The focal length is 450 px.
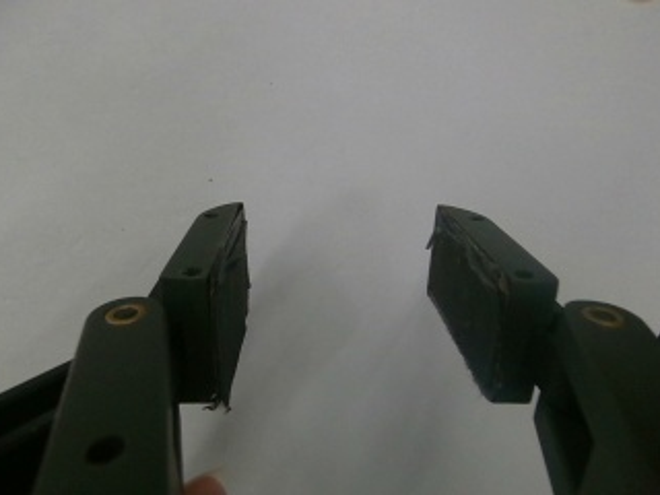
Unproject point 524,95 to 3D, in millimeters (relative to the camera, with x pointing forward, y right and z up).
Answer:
(154, 66, 51)

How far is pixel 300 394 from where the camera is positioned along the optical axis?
0.407 feet

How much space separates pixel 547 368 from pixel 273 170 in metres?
0.093

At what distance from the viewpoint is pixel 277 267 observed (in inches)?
5.17

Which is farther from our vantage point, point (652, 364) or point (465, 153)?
point (465, 153)

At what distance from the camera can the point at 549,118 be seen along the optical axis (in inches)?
6.02

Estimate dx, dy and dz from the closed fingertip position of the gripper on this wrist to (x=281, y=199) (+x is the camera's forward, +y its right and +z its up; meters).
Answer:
(0.028, -0.015, 0.010)

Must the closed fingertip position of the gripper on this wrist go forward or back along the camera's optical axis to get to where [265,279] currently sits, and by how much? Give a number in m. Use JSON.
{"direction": "forward", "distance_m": 0.022}

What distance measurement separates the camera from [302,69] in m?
0.147

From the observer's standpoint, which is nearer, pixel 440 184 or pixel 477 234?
pixel 477 234

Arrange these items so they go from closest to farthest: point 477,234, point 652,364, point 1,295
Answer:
point 652,364 < point 477,234 < point 1,295

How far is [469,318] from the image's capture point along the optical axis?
0.298 ft

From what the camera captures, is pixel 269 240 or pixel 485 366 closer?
pixel 485 366

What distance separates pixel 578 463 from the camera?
0.215 ft

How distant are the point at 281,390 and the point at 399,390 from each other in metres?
0.033

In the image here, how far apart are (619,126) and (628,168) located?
0.59 inches

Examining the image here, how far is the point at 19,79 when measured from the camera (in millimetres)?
136

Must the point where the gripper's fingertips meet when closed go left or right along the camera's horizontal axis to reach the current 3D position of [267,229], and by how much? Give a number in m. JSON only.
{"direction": "left", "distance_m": 0.019}

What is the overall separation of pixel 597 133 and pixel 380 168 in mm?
76

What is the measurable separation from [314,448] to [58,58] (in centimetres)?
14.3

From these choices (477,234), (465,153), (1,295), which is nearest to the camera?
(477,234)

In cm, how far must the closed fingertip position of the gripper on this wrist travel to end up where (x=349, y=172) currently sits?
3.8

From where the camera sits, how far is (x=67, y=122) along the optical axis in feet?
0.441

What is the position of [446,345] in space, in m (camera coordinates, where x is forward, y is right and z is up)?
(0.132, 0.034, -0.029)

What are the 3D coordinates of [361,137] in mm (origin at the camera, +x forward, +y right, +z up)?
(144, 10, 35)

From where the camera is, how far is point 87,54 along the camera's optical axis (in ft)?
0.460

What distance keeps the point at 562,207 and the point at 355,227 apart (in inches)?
2.66
